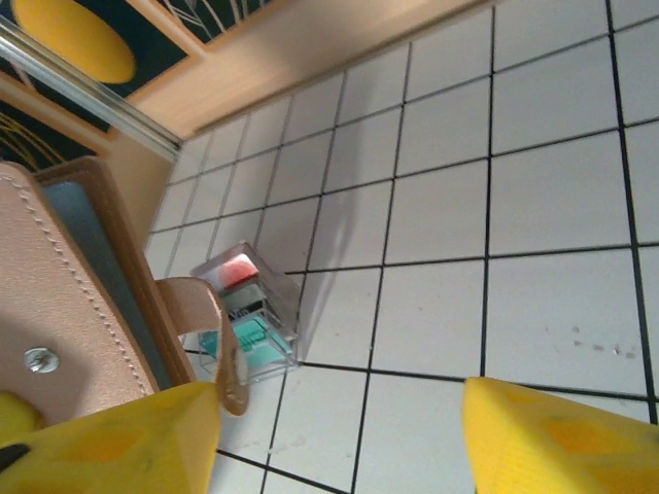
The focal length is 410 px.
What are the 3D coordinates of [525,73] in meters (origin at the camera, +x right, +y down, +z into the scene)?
(0.187, -0.169, 0.383)

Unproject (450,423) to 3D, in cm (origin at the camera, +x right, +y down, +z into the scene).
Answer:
(9.1, 12.9, 30.3)

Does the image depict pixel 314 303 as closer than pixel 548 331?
No

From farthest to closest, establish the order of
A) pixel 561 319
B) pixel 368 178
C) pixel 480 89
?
pixel 368 178
pixel 480 89
pixel 561 319

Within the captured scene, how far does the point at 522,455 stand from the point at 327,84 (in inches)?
22.90

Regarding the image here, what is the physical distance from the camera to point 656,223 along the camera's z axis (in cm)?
27.3

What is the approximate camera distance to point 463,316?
32.9 centimetres

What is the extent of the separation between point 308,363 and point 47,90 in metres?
0.686

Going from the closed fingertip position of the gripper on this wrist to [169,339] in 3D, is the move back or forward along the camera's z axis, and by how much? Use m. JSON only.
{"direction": "forward", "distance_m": 0.033}

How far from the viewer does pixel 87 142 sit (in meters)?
0.750

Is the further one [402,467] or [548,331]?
[402,467]

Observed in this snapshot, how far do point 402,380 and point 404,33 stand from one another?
17.00 inches

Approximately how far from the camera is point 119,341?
111 millimetres

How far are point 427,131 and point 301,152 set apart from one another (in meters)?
0.188

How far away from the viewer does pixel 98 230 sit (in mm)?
113

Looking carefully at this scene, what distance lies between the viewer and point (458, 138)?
40.1 cm

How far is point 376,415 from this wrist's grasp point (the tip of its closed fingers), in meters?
0.272

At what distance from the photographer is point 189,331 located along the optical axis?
0.136m

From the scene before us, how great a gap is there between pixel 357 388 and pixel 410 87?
0.338 meters

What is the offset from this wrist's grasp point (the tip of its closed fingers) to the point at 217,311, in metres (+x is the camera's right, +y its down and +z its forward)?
(-0.038, -0.015, 0.040)

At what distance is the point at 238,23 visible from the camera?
1.878ft

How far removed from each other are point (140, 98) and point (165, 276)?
36.3cm

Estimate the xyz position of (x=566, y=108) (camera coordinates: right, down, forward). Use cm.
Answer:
(20.3, -12.2, 34.5)

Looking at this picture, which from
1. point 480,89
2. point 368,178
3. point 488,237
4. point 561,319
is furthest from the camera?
point 368,178

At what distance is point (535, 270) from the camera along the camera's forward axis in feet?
1.015

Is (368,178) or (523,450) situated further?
(368,178)

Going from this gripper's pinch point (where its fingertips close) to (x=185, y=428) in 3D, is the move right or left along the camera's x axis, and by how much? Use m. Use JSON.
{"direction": "left", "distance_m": 0.029}
